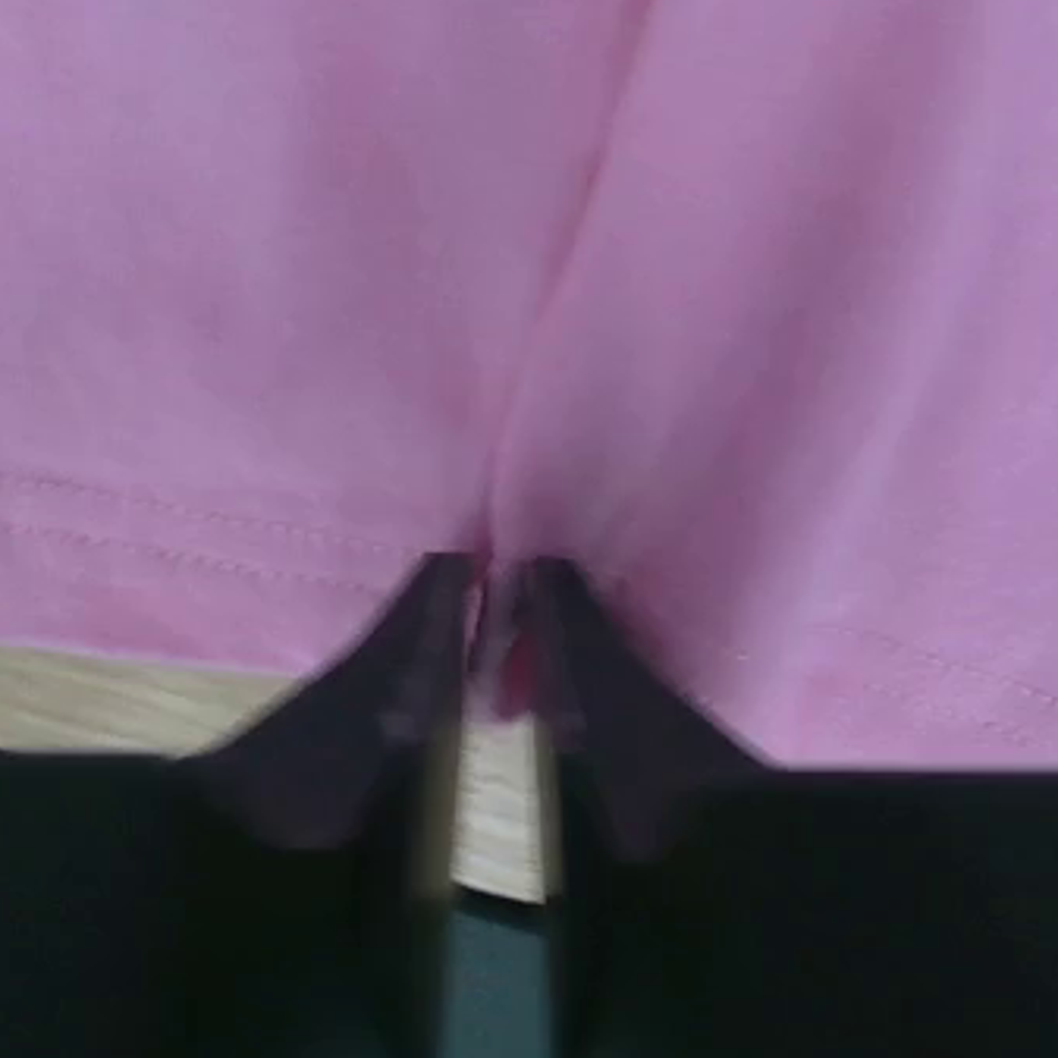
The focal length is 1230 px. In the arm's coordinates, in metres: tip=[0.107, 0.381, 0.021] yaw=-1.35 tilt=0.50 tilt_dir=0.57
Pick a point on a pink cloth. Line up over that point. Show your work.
Pink cloth: at (877, 177)
Spot straight below the gripper: (506, 560)
Error right in the image ≈ 0.040 m
Error up in the image ≈ 0.050 m
Image right, in the arm's axes = (cos(yaw), sin(yaw)) = (cos(-1.35), sin(-1.35)) = (0.219, -0.976)
Image up, in the arm's axes = (-sin(yaw), cos(yaw)) = (0.976, 0.219)
Move = error right × image right + error up × image up = 0.040 × (0.219, -0.976) + 0.050 × (0.976, 0.219) = (0.058, -0.028) m
New position = tip + move = (0.107, 0.381) + (0.058, -0.028) = (0.165, 0.353) m
Length of the move = √(0.058² + (-0.028)²) = 0.064 m
Lined up already (within 0.02 m)? 0.064 ≥ 0.02, so no
